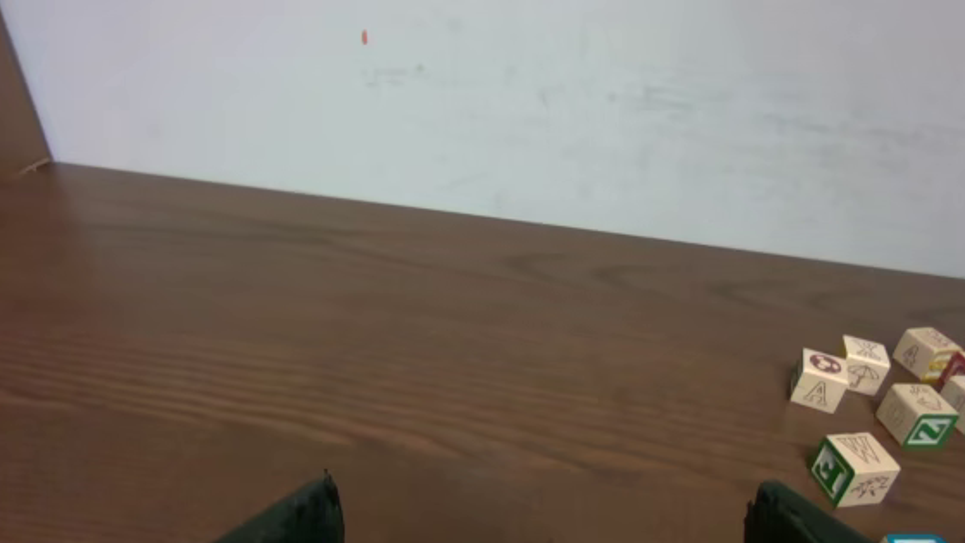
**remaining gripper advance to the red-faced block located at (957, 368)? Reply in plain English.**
Ignoring sideways offset, the red-faced block located at (957, 368) is ahead of the fingertips along the tool axis by 11.2 inches.

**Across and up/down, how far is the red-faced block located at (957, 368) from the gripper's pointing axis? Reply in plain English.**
The sideways and vertical offset from the gripper's axis to the red-faced block located at (957, 368) is 12.1 inches right and 5.9 inches down.

